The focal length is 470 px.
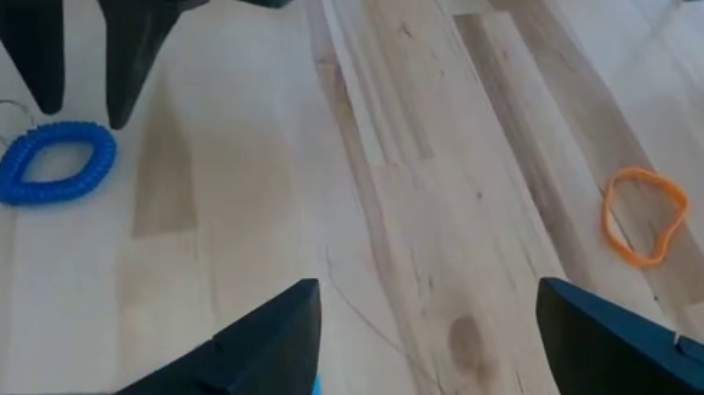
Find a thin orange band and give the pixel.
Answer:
[644,215]

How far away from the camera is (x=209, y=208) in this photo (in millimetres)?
249

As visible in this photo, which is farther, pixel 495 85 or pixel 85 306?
pixel 495 85

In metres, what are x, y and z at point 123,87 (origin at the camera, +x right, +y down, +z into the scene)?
(-0.106, -0.051, 0.231)

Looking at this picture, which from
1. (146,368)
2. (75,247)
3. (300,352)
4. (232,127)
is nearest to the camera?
(300,352)

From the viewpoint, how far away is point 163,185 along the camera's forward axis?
10.02 inches

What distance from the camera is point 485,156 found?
0.28 m

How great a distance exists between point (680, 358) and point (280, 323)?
0.203 feet

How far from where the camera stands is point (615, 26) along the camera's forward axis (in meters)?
0.34

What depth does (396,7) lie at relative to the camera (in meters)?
0.33

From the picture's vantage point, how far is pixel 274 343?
0.07m

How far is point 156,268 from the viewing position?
9.16 inches

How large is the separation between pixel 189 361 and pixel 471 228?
8.01 inches

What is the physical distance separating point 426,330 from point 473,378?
0.03m

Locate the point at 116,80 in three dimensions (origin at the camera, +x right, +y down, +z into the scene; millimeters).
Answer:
(-109, -54, 229)

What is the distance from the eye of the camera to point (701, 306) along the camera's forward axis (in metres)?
0.23

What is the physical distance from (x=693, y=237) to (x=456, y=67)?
17.8cm

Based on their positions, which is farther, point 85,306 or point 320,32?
point 320,32
